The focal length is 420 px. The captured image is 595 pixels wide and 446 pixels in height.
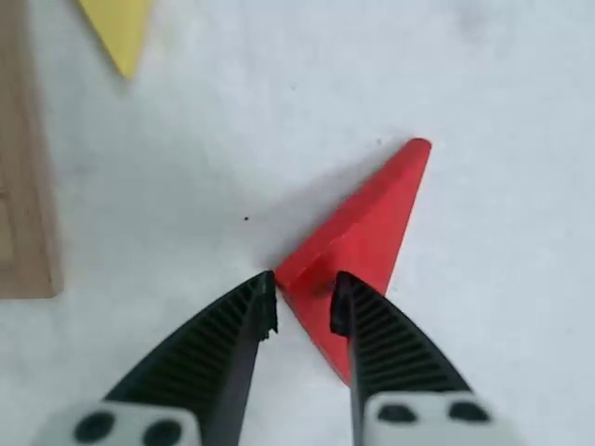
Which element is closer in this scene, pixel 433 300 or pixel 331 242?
pixel 331 242

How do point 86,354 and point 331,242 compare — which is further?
point 86,354

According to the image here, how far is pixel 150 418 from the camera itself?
0.237 feet

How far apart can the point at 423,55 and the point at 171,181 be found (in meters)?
0.093

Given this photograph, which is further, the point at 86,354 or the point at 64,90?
the point at 86,354

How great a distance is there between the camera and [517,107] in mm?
141

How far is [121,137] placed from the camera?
13.8 cm

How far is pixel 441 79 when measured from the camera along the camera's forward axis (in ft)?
0.452

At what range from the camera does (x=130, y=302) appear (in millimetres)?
154

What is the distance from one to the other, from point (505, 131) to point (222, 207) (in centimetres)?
10.0

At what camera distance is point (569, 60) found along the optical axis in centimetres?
13.8

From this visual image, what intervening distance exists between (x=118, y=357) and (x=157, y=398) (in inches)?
3.60

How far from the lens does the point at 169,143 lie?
140 millimetres

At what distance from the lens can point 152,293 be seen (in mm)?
153

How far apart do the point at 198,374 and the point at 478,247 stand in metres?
0.110

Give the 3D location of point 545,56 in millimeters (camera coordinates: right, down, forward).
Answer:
(78, -55, 137)

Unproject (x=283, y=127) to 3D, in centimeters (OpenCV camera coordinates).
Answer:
(-0.8, -3.2, 13.9)

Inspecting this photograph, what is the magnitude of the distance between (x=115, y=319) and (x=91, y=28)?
99 mm

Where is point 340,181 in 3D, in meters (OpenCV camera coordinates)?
(0.012, -0.014, 0.145)

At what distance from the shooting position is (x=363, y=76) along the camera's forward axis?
0.448 ft

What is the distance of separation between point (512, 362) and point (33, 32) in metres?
0.204
